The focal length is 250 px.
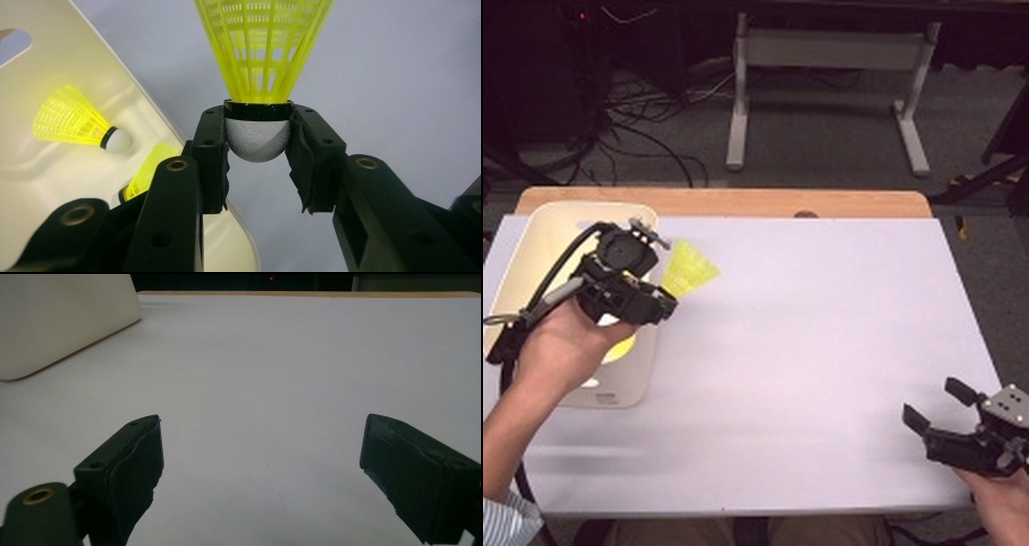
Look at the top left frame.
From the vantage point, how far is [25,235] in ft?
0.851

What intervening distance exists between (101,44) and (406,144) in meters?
0.343

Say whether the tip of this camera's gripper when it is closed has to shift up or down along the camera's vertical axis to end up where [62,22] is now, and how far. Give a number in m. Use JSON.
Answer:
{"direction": "up", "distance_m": 0.090}

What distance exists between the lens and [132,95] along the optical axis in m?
0.287

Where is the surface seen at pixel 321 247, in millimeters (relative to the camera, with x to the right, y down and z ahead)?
(87, 119, 263)

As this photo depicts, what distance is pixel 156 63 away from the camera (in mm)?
300

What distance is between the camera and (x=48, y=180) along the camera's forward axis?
10.63 inches

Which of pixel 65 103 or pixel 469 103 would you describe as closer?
pixel 65 103

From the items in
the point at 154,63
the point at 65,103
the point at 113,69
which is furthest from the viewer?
the point at 154,63

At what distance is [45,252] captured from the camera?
4.9 cm

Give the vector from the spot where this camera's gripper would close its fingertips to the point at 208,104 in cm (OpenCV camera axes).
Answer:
(-4.3, -3.3, 18.3)

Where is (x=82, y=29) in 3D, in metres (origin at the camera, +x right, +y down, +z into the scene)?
(-0.137, -0.093, 0.212)

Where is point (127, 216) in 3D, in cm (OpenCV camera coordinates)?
(-3.2, 2.3, 6.9)

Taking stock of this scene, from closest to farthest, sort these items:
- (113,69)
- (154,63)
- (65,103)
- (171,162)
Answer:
(171,162) → (65,103) → (113,69) → (154,63)

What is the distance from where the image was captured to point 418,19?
1.027 feet

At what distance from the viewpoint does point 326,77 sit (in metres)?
0.298

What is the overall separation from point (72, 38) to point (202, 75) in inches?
5.17

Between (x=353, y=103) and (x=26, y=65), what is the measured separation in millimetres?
334

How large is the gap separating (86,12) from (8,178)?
0.217 m

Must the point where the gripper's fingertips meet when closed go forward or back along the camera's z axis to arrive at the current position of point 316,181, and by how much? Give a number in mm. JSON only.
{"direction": "back", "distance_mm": 26}

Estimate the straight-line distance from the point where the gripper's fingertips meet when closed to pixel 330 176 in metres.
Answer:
0.041

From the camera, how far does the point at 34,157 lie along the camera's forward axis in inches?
10.75

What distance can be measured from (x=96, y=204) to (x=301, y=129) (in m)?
0.072

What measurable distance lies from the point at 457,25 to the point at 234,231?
0.376 meters

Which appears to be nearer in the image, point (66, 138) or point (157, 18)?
point (66, 138)

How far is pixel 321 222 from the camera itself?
0.267m

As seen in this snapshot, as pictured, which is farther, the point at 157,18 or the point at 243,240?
the point at 157,18
